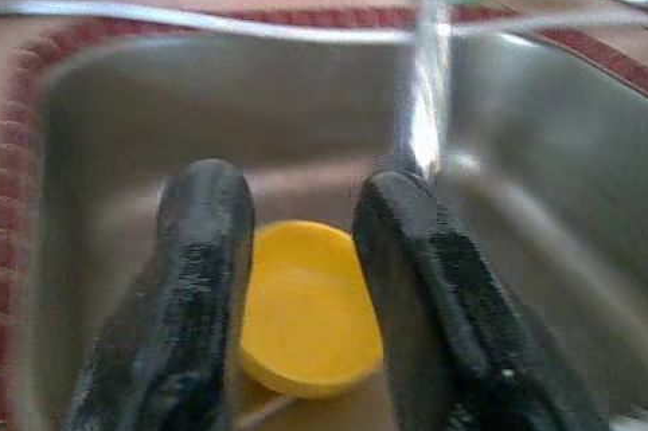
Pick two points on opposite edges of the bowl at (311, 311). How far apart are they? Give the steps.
Actual size ≈ 10.7 cm
Edge pixels: (311, 220), (311, 399)
Size in the image = 399 - 220 = 179 px
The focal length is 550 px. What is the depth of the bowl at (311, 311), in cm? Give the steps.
Distance = focal length * actual size / size in the image = 550 * 10.7 / 179 = 32.9 cm
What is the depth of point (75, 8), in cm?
36.2
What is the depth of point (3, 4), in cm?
35.4
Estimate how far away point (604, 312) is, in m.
0.399
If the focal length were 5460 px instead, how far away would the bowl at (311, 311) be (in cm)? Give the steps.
Distance = focal length * actual size / size in the image = 5460 * 10.7 / 179 = 326.4 cm
